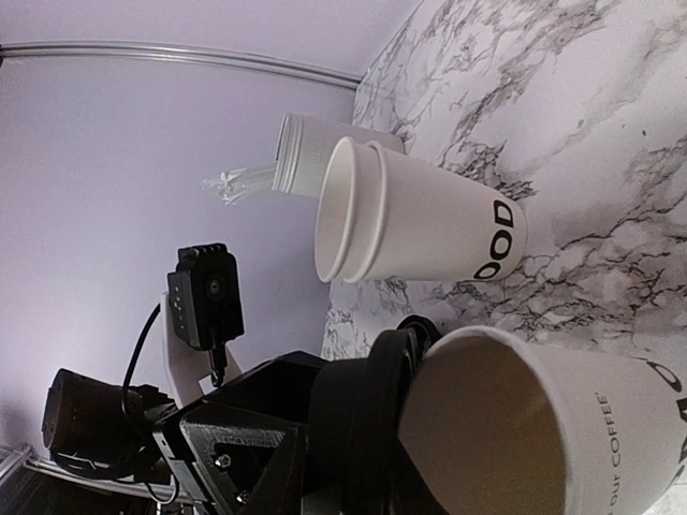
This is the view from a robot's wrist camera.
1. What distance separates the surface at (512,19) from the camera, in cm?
24.2 cm
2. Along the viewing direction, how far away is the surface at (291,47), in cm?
69.2 cm
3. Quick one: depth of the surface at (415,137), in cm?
42.2 cm
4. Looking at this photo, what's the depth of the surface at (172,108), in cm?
72.3 cm
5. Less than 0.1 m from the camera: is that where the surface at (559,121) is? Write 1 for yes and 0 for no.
0
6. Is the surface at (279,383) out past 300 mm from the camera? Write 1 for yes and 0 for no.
0
